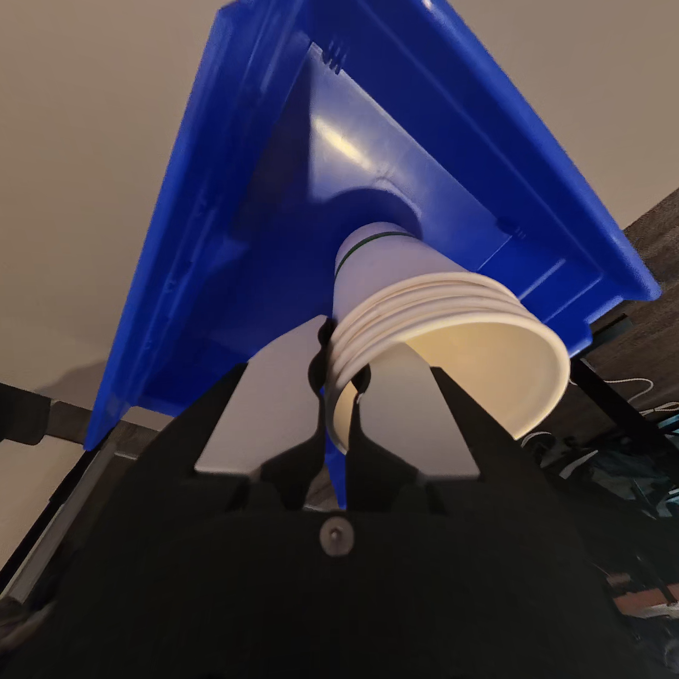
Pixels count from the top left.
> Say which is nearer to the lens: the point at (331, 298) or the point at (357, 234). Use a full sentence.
Between the point at (331, 298) and the point at (357, 234), the one more in the foreground is the point at (357, 234).
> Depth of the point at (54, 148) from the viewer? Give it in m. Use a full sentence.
The range from the camera to the point at (54, 148) is 0.173 m.
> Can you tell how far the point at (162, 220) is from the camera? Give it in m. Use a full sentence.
In this image, the depth of the point at (162, 220) is roughly 0.108 m.
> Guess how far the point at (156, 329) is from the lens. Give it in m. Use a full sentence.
The camera is separated from the point at (156, 329) by 0.179 m.
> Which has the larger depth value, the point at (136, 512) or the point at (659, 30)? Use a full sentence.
Of the point at (136, 512) and the point at (659, 30), the one sitting further away is the point at (659, 30).
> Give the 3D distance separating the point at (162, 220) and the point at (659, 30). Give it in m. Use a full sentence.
The distance of the point at (162, 220) from the point at (659, 30) is about 0.281 m.
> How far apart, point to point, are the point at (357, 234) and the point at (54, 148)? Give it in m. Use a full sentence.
The straight-line distance between the point at (357, 234) and the point at (54, 148) is 0.191 m.
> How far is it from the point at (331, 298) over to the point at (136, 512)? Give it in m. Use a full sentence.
distance from the point at (331, 298) to the point at (136, 512) is roughly 0.207 m
